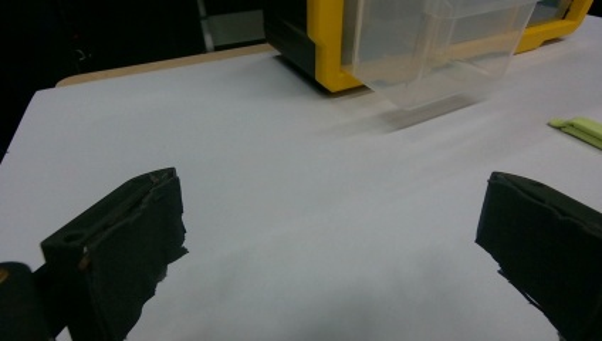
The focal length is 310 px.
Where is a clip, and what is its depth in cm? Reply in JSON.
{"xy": [578, 130], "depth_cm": 23.8}
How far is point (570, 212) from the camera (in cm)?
5.5
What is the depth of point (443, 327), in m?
0.132
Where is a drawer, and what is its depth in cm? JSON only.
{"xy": [433, 49], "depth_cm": 20.5}
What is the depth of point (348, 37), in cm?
25.9
